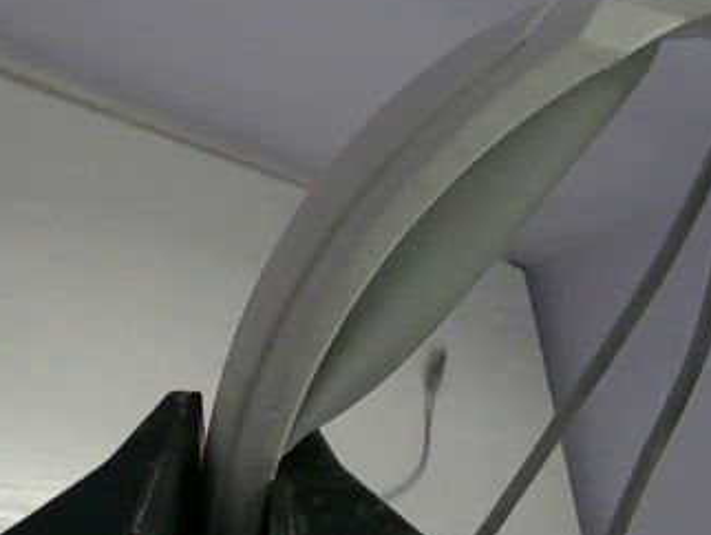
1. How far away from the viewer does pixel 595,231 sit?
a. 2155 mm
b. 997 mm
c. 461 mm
b
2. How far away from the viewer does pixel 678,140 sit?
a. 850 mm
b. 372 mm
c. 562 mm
a
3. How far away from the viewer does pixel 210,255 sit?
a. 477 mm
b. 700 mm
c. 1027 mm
b
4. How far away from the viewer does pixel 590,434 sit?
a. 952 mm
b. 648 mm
a
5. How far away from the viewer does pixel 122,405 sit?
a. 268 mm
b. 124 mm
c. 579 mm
c
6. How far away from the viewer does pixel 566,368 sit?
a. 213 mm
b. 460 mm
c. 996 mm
c
